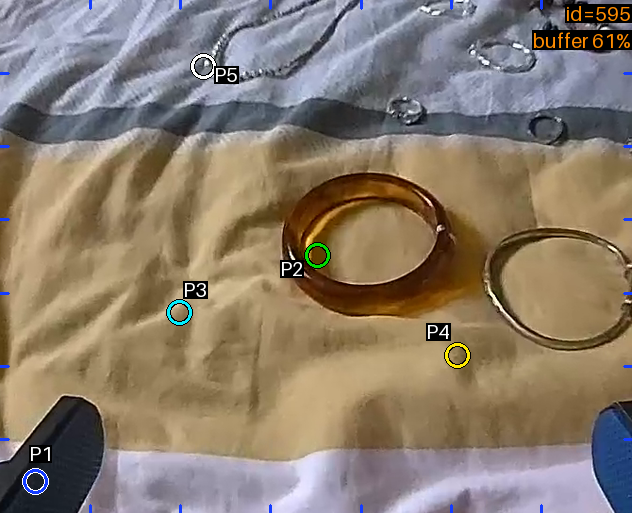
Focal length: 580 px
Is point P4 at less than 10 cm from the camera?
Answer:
no
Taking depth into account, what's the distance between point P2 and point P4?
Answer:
7.8 cm
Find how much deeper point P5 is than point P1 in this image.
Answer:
26.9 cm
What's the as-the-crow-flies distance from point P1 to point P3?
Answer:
16.5 cm
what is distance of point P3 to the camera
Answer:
24.7 cm
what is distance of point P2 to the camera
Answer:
25.5 cm
